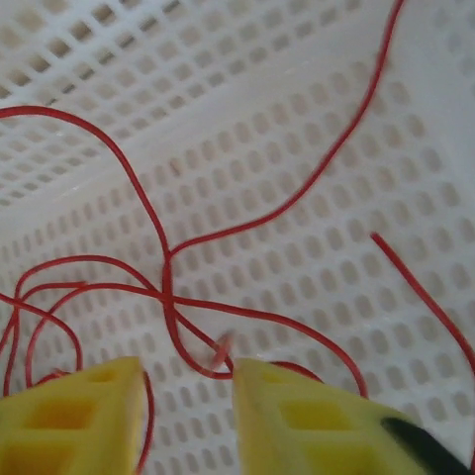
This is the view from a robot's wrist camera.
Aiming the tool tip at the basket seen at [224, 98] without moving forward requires 16 mm to the right and 48 mm up.
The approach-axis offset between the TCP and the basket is 127 mm.
